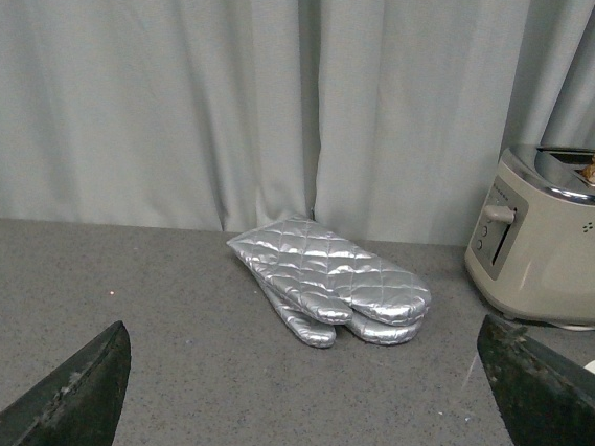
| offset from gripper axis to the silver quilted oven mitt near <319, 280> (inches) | 3 to the right; 9 down |
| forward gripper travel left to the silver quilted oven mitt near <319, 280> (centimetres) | 38 |
